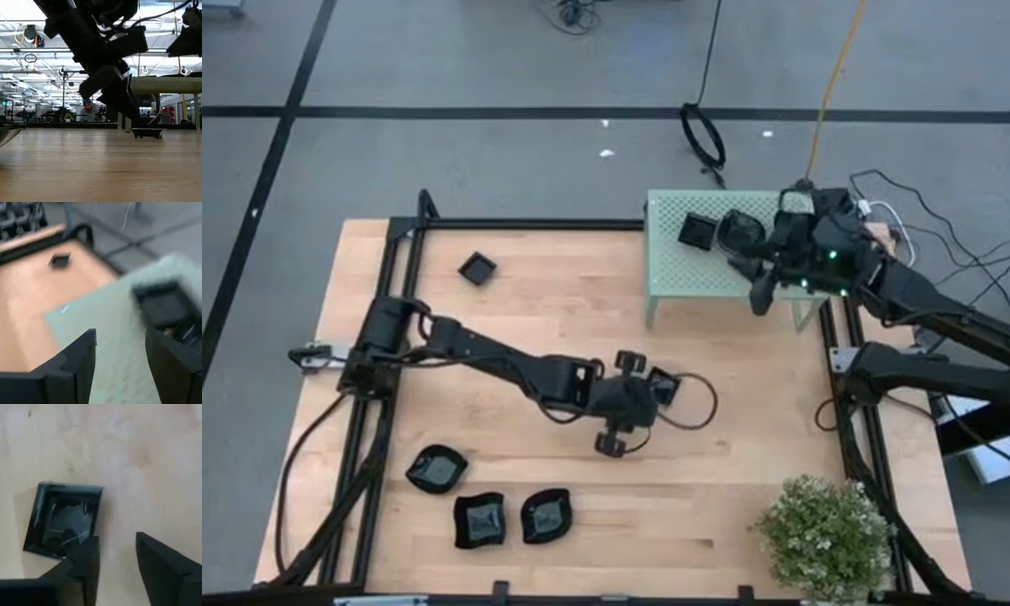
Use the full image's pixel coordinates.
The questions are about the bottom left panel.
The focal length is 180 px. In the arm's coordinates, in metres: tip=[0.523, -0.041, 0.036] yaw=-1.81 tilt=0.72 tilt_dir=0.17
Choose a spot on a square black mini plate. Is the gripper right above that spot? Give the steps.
Square black mini plate: pixel (63, 520)
Spot straight below the gripper: (126, 543)
Offset right in the image ≈ -0.053 m
Offset up in the image ≈ 0.021 m
Image right, in the arm's axes = (cos(yaw), sin(yaw)) = (cos(-1.81), sin(-1.81)) = (-0.237, -0.972)
Image up, in the arm's axes = (-sin(yaw), cos(yaw)) = (0.972, -0.237)
Move = offset right * image right + offset up * image up = -0.053 * (-0.237, -0.972) + 0.021 * (0.972, -0.237) = (0.033, 0.047) m
Target = tip + move = (0.523, -0.041) + (0.033, 0.047) = (0.556, 0.006) m
Length of the move = sqrt(0.033^2 + 0.047^2) = 0.057 m
Lined up (within 0.02 m)? 0.057 >= 0.02, so no
